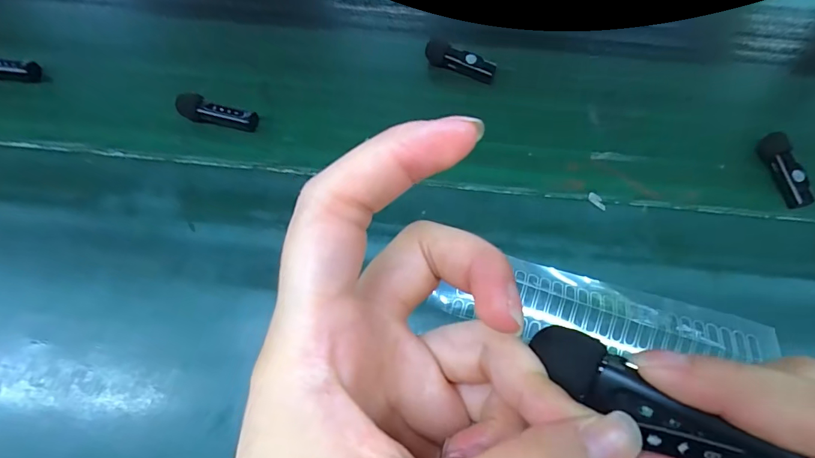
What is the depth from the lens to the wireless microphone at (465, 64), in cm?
39.1
